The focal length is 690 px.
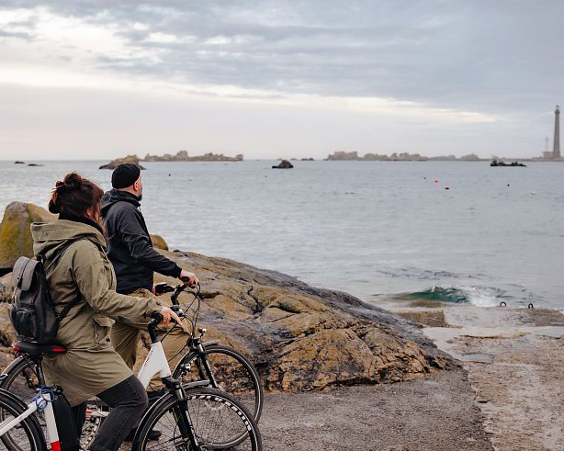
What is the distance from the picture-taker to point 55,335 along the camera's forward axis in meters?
4.19

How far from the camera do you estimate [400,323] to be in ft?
46.3

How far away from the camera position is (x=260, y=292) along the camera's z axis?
1096 cm

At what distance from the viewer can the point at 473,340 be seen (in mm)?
12394

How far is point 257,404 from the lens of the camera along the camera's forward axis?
654 cm

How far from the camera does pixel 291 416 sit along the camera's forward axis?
717 cm

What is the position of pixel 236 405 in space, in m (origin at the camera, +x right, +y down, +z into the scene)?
(-0.32, 1.25, 4.75)

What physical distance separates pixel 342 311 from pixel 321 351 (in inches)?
139

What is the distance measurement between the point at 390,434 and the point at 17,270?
13.6 ft

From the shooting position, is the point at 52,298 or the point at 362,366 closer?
the point at 52,298

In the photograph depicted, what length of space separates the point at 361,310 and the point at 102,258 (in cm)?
1058

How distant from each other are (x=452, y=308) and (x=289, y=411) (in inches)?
460

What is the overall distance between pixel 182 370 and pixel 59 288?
1.51 m

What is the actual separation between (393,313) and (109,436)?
12366 mm

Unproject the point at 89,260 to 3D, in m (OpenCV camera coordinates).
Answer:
(-1.17, 0.21, 4.16)

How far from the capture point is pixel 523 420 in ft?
25.0

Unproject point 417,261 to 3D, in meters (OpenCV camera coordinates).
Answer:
(6.12, 1.64, 31.48)

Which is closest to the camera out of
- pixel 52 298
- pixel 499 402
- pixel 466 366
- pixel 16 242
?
pixel 52 298

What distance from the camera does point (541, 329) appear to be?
14.9 metres

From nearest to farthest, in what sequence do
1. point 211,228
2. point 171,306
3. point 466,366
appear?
point 171,306
point 466,366
point 211,228

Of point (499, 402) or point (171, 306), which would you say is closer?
point (171, 306)

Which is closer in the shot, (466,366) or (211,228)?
(466,366)

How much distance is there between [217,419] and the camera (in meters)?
4.77
